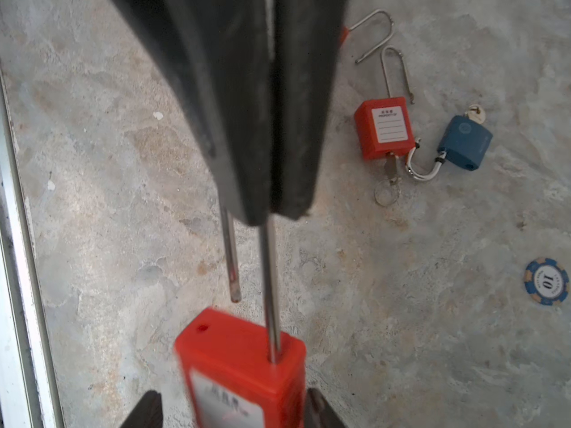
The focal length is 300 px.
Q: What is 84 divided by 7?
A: It's 12.
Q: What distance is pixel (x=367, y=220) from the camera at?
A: 295 millimeters
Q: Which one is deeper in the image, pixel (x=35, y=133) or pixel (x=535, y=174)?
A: Pixel (x=535, y=174)
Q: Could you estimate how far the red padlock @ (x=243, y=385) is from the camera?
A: 74 millimeters
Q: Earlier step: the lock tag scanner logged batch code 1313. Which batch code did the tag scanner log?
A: The scanner logged batch code 1313.
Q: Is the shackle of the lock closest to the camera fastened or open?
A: It is open, with one end of the shackle out of the body.
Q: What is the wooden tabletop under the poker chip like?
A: It isn't wood; it looks like grey concrete.
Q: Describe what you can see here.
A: A dark gripper is over a worn grey concrete surface, with a red lock close to the camera below it. Further off are more locks, one of them blue, and a round poker chip lies to the right. A pale metal strip runs along the left edge.
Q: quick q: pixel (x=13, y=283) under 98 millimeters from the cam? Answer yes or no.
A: No
